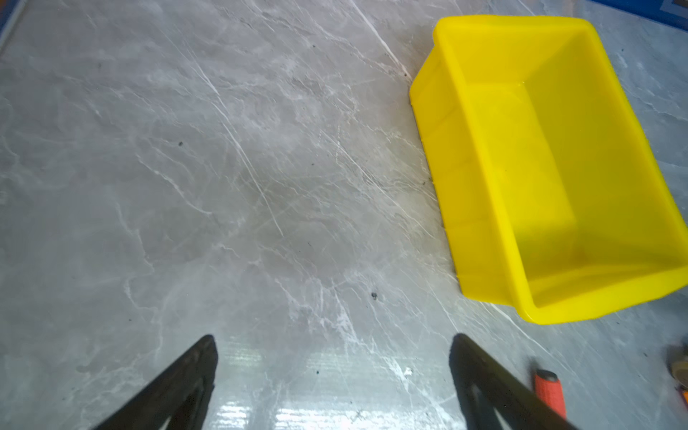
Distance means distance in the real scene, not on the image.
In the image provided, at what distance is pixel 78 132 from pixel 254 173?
6.20 inches

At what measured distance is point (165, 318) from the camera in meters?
0.194

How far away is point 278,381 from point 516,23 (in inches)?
14.48

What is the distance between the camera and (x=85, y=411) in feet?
0.568

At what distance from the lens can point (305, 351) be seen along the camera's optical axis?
205 mm

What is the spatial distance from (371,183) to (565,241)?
226 millimetres

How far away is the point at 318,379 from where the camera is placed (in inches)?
7.92

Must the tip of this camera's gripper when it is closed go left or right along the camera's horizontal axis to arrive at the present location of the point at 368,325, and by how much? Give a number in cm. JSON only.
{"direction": "right", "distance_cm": 2.9}

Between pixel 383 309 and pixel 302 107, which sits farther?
pixel 302 107

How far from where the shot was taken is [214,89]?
24.7 centimetres

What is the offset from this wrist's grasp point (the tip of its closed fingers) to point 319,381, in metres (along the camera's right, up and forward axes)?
(-0.015, -0.082, 0.107)

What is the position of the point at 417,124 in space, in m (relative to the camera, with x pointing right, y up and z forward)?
(0.090, 0.092, 0.272)

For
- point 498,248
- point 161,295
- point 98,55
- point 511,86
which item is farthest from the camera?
point 511,86

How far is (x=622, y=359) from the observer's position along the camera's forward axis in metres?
0.249

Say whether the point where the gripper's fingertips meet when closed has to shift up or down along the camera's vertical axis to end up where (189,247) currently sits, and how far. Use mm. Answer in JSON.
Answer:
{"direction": "up", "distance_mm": 22}

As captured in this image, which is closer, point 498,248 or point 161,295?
point 498,248

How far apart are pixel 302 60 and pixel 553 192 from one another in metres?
0.321

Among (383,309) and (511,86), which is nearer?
(383,309)

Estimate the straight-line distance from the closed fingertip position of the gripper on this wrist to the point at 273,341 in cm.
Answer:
13.1

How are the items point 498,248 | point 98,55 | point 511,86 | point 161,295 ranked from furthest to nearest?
1. point 511,86
2. point 98,55
3. point 161,295
4. point 498,248

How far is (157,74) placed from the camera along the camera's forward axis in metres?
0.241

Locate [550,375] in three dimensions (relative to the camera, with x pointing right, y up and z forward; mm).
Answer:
(194, -140, 219)

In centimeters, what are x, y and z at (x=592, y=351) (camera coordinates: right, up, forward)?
(26.0, -13.4, 24.6)

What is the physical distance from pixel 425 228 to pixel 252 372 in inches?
7.79

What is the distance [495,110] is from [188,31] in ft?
1.181

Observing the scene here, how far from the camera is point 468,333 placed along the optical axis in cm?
23.0

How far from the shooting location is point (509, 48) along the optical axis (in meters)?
0.245
